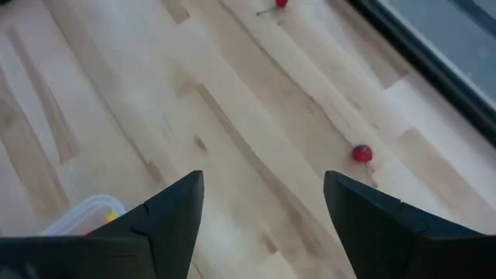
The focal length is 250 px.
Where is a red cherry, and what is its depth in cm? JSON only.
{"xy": [362, 151], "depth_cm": 28.8}
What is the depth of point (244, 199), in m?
0.297
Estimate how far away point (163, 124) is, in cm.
32.4
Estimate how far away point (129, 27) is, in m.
0.361
